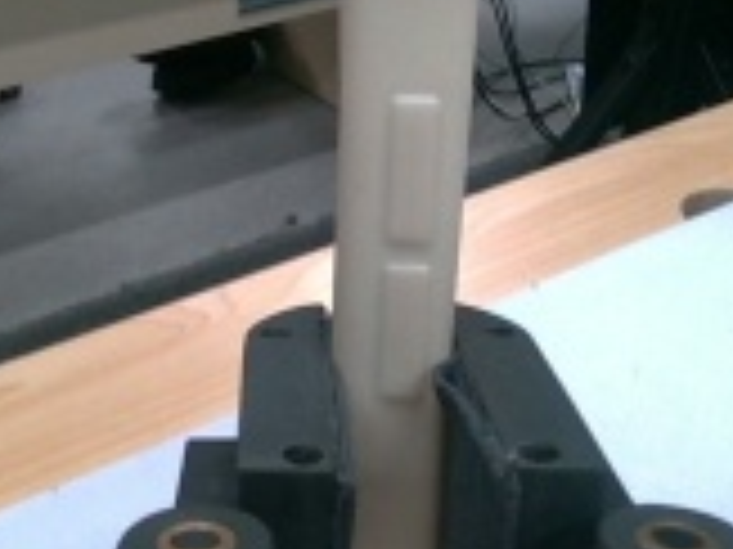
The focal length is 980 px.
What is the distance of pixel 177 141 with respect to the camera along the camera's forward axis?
1880mm

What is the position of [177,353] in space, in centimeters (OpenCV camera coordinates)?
(-7.7, 3.2, 38.7)

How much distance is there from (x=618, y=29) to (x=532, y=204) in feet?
3.715

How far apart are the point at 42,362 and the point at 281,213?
51.09 inches

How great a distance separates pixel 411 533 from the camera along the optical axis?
0.319ft

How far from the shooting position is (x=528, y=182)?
0.513 m

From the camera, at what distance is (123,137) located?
74.88 inches

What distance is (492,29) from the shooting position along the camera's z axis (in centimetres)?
179.1

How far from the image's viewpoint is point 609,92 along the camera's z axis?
5.132 feet

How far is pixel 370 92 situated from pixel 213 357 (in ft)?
1.014

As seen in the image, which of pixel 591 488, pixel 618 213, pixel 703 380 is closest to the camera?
pixel 591 488

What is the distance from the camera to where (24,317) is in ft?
4.663

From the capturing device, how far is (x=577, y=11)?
1.803m

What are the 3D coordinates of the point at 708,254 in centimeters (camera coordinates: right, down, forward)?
(14.0, -0.8, 41.8)

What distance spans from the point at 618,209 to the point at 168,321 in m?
0.229

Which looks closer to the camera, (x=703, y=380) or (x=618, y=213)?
(x=703, y=380)

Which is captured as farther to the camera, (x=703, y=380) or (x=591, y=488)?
(x=703, y=380)

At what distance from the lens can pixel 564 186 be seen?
508 mm

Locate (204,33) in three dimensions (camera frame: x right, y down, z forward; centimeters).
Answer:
(-24.4, -35.7, 145.9)

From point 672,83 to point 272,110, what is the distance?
0.792 meters

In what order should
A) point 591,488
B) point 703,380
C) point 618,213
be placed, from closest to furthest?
point 591,488, point 703,380, point 618,213

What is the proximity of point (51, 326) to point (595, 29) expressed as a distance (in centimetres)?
93.5

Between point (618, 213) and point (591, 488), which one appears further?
point (618, 213)
